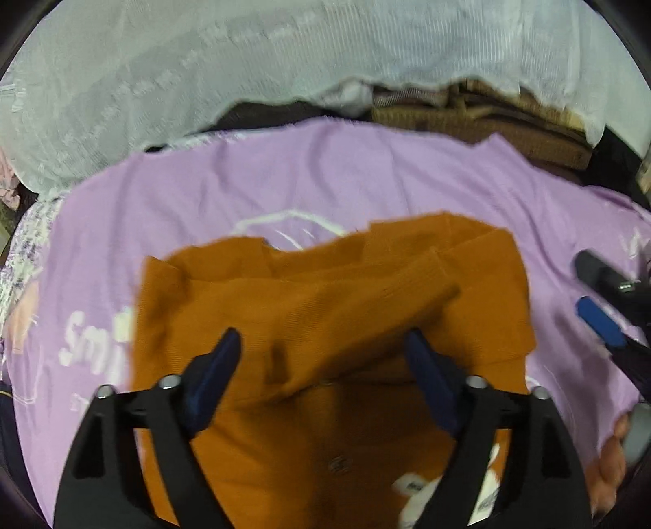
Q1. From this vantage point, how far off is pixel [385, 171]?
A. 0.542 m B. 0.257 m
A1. B

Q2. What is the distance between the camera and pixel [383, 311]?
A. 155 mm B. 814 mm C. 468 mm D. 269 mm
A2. A

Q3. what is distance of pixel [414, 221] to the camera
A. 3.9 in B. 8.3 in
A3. B

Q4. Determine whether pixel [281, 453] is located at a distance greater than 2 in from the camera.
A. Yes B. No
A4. A

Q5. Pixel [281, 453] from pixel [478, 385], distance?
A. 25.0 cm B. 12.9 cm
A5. B

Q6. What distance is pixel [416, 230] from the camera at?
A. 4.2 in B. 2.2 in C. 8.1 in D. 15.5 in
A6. C

